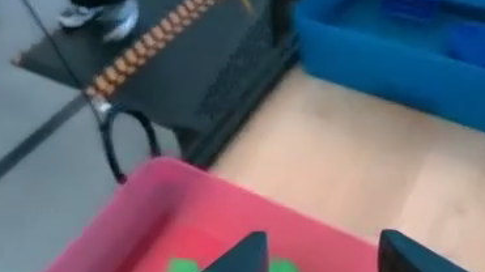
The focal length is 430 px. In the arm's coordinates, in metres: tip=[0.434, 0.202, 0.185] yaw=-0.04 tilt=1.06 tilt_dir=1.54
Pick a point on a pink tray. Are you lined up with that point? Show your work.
Pink tray: pixel (145, 232)
Going straight down, the gripper lands: below the image
Offset right in the image ~ -0.118 m
Offset up in the image ~ 0.123 m
Image right, in the arm's axes = (cos(yaw), sin(yaw)) = (cos(-0.04), sin(-0.04)) = (0.999, -0.040)
Image up, in the arm's axes = (-sin(yaw), cos(yaw)) = (0.040, 0.999)
Move = offset right * image right + offset up * image up = -0.118 * (0.999, -0.040) + 0.123 * (0.040, 0.999) = (-0.113, 0.128) m
Goal = tip + move = (0.434, 0.202) + (-0.113, 0.128) = (0.321, 0.330) m
Distance to move = sqrt((-0.113)**2 + 0.128**2) = 0.171 m
Lined up (within 0.02 m)? 0.171 >= 0.02, so no
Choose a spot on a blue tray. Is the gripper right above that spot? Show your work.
Blue tray: pixel (437, 88)
Going straight down, the gripper lands: below the image
Offset right in the image ~ 0.117 m
Offset up in the image ~ 0.241 m
Image right, in the arm's axes = (cos(yaw), sin(yaw)) = (cos(-0.04), sin(-0.04)) = (0.999, -0.040)
Image up, in the arm's axes = (-sin(yaw), cos(yaw)) = (0.040, 0.999)
Move = offset right * image right + offset up * image up = 0.117 * (0.999, -0.040) + 0.241 * (0.040, 0.999) = (0.127, 0.236) m
Goal = tip + move = (0.434, 0.202) + (0.127, 0.236) = (0.561, 0.438) m
Distance to move = sqrt(0.127**2 + 0.236**2) = 0.268 m
Lined up (within 0.02 m)? 0.268 >= 0.02, so no
